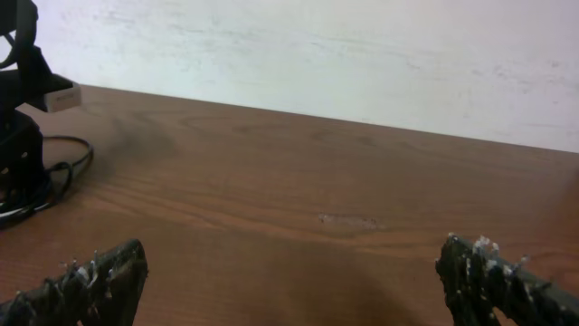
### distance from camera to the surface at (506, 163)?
Approx. 52.2 cm

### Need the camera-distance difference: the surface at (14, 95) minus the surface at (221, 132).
Approx. -23.0 cm

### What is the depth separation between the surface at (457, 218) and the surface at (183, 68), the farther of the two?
Approx. 21.3 cm

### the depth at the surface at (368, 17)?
Approx. 51.0 cm

